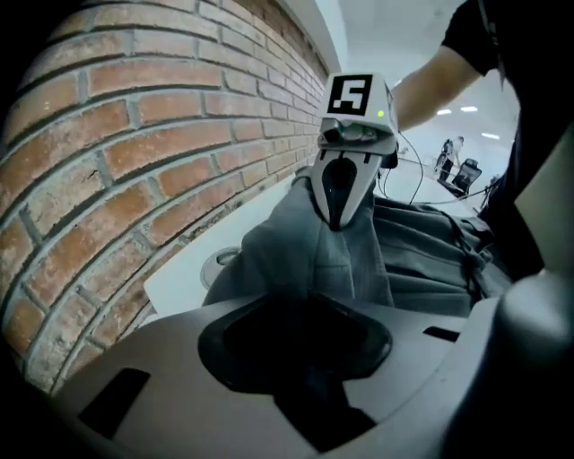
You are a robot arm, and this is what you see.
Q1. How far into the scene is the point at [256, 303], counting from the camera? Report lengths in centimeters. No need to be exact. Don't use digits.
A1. eight centimetres

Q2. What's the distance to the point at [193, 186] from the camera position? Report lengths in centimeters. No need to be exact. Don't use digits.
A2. twenty-one centimetres

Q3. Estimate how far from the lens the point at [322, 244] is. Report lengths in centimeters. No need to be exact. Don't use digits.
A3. fourteen centimetres

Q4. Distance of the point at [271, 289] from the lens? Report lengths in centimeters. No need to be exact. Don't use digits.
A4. ten centimetres

